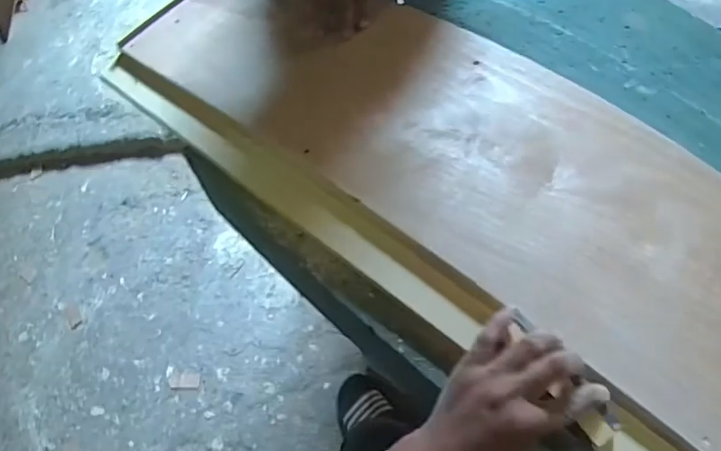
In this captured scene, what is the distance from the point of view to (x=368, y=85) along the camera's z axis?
26.44 inches

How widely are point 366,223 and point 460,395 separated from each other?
0.22 metres

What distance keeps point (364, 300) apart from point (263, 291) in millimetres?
826

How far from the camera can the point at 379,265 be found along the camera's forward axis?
0.55 m

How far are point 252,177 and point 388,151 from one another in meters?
0.17

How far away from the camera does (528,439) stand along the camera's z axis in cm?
38.0

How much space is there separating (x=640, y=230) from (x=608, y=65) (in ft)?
1.16

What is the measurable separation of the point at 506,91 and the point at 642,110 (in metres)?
0.21

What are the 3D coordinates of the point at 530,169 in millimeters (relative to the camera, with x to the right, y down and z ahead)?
(177, -65, 572)

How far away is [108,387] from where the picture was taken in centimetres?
129.7

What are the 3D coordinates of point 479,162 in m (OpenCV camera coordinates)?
(0.125, -0.070, 0.586)

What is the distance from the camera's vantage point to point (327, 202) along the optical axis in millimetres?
605

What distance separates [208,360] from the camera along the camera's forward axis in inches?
50.60

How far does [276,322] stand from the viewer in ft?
4.30

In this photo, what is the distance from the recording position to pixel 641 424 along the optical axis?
1.358 ft

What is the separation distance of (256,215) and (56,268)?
121.4 cm

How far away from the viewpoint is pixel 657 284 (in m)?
0.47

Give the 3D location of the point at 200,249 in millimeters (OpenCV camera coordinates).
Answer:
(-440, 47, 1477)
